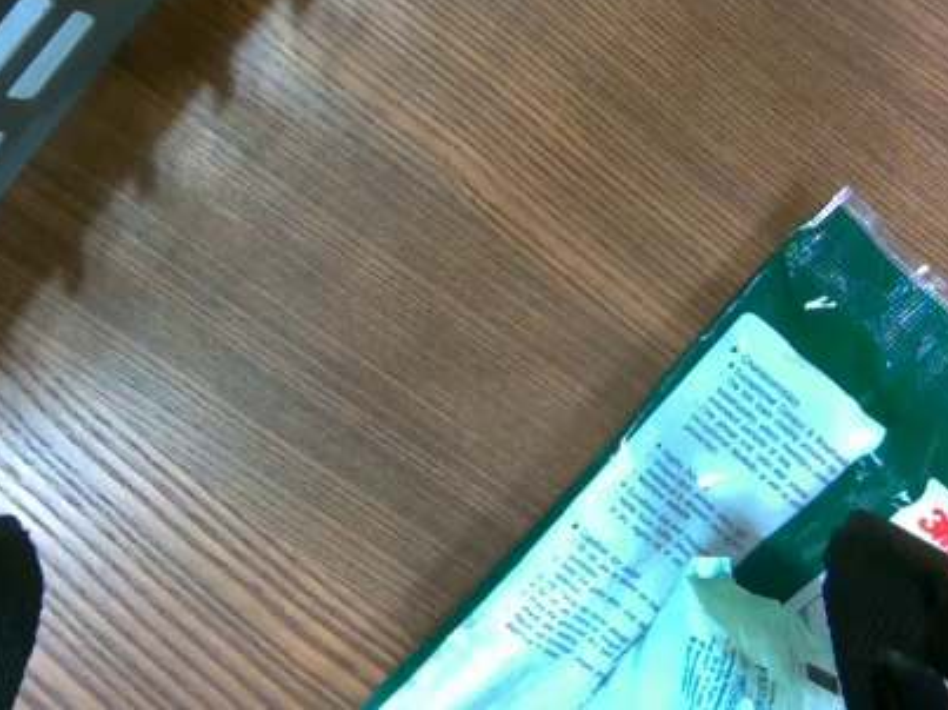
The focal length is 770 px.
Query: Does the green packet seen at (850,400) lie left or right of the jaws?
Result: right
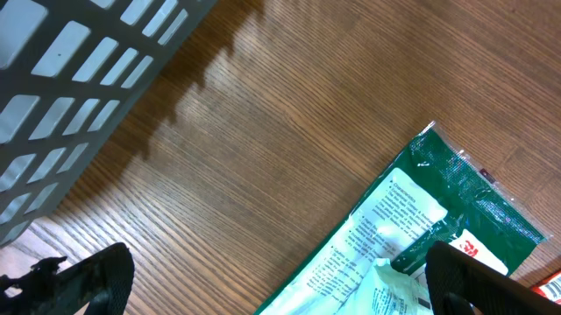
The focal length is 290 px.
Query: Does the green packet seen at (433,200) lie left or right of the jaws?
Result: right
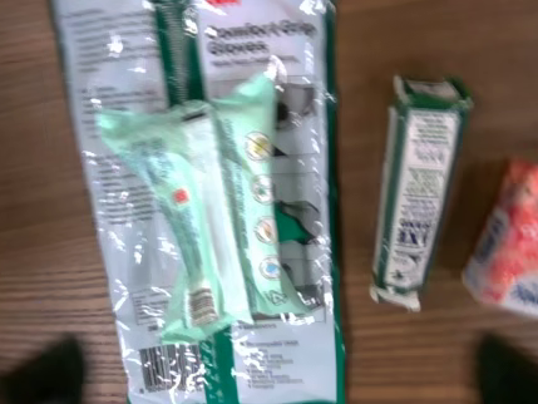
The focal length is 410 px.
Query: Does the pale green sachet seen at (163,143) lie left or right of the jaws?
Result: left
